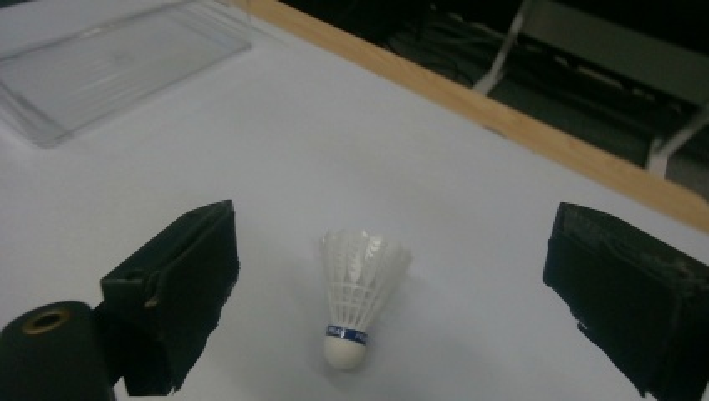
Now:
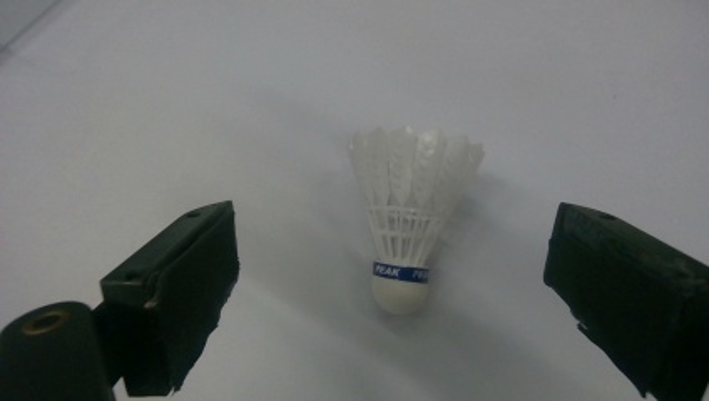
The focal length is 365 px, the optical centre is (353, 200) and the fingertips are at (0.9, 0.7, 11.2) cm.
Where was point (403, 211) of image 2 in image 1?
[354, 287]
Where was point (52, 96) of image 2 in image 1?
[96, 171]
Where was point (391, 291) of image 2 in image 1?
[338, 348]
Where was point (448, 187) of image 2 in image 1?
[386, 275]
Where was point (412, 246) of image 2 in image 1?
[357, 315]
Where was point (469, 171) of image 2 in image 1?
[400, 266]
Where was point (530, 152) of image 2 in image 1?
[447, 265]
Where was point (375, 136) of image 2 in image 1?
[341, 234]
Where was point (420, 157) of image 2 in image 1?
[369, 251]
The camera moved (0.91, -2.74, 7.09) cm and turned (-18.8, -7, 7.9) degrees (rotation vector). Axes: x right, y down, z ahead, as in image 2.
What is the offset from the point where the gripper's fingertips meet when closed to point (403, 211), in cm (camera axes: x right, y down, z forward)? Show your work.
Same point in image 1: (354, 287)
Lens distortion: small
Without the rotation = (354, 287) rotated by (18.8, 7, -7.9) degrees = (402, 162)
Disparity in y = 162 - 211 = -49 px
Pixels from centre = 162 - 200 = -38 px
Depth = (focal length * move down - pixels from centre * move ahead) / disparity = (365 * (-2.74) - (-38) * 7.09) / (-49) = (-1000.1 - (-269.42)) / (-49) = -730.68 / (-49) = 14.9 cm
Right of the camera = (x - centre x) * depth / focal length = (403 - 353) * 14.9 / 365 = 2.0 cm
Down from the camera = (y - centre y) * depth / focal length = (211 - 200) * 14.9 / 365 = 0.4 cm
From the fingertips = (right, down, depth) - fingertips = (2.0, 0.4, 14.9) - (0.9, 0.7, 11.2) = (1.1, -0.3, 3.7) cm
Between the fingers? no
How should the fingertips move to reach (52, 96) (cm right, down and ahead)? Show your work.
Same point in image 1: (96, 171)
Lens distortion: small
Without the rotation = (96, 171) rotated by (18.8, 7, -7.9) degrees = (134, 84)
Disparity in x = 134 - 52 = 82 px
Pixels from centre = 134 - 353 = -219 px
Depth = (focal length * move right - pixels from centre * move ahead) / disparity = (365 * 0.91 - (-219) * 7.09) / 82 = (332.15 - (-1552.71)) / 82 = 1884.86 / 82 = 23.0 cm
Right of the camera ≈ -19.2 cm
Down from the camera ≈ -6.6 cm
From the fingertips = (right, down, depth) - fingertips = (-19.2, -6.6, 23.0) - (0.9, 0.7, 11.2) = (-20.1, -7.3, 11.8) cm
Between the fingers? no
